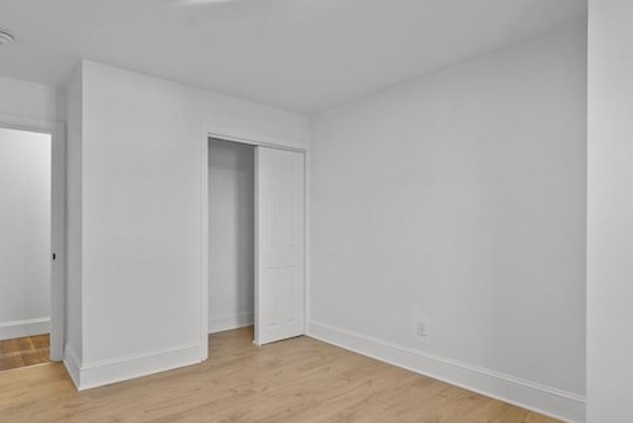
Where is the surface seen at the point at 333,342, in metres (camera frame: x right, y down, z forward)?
(0.17, 1.35, 4.01)

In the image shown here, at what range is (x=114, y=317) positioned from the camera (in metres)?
2.85

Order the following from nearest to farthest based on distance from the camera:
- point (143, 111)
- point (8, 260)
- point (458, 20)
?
point (458, 20) < point (143, 111) < point (8, 260)

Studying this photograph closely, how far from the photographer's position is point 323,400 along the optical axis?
8.73 ft

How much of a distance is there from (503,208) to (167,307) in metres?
2.70

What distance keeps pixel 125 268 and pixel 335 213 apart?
2.11m

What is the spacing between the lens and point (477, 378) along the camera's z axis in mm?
2938

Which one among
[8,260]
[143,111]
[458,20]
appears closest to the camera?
[458,20]

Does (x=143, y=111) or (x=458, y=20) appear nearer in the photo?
(x=458, y=20)

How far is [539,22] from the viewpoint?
263 cm

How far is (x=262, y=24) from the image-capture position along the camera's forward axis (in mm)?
2508

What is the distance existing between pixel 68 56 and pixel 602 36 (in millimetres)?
3213

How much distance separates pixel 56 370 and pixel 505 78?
13.6ft

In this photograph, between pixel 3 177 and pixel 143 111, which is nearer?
pixel 143 111

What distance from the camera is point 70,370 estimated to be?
291cm

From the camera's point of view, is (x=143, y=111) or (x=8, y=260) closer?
(x=143, y=111)

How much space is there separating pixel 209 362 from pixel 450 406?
1967 millimetres

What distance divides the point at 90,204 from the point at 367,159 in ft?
8.03

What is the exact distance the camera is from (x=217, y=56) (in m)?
2.90

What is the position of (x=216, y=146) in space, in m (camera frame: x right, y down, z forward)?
(-1.20, -0.76, 4.58)

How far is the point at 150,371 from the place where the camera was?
3002 millimetres

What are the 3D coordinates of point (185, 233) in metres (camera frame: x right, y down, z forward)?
(-1.16, 0.20, 3.31)

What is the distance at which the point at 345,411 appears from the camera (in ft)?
8.26
